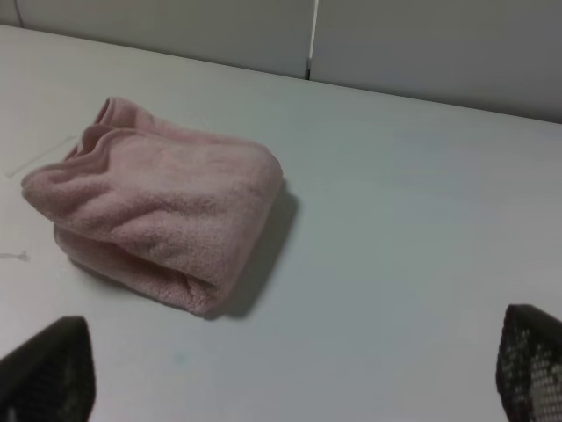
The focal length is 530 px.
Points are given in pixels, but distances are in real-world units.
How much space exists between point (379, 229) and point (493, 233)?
0.371 feet

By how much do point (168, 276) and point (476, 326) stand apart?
0.258m

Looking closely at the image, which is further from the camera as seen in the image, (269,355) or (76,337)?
(269,355)

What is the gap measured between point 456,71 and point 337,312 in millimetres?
387

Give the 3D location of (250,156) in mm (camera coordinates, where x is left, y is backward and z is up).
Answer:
(30, -493, 53)

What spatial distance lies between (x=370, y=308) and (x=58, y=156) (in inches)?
13.98

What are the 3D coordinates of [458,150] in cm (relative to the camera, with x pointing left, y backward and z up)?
(-20.0, -61.1, 7.2)

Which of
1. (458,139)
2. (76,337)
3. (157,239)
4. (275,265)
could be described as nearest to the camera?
(76,337)

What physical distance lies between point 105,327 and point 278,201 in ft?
0.658

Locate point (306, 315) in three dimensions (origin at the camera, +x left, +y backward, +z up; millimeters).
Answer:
(-19, -441, -84)

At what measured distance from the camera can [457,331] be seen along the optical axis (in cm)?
44.3

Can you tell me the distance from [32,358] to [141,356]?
0.334m

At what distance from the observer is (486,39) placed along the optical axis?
63.8cm

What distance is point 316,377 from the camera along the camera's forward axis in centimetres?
40.4

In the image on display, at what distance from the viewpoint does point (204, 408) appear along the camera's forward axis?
38.1 cm

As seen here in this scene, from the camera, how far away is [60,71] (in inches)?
26.34

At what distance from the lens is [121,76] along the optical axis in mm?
664

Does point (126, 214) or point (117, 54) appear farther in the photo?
point (117, 54)

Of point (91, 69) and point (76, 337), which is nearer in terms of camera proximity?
point (76, 337)

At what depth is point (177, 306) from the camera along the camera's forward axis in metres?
0.438

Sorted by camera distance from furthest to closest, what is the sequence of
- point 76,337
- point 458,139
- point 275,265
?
point 458,139 > point 275,265 > point 76,337

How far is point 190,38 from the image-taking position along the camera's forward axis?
2.339ft

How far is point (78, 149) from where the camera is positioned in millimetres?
480
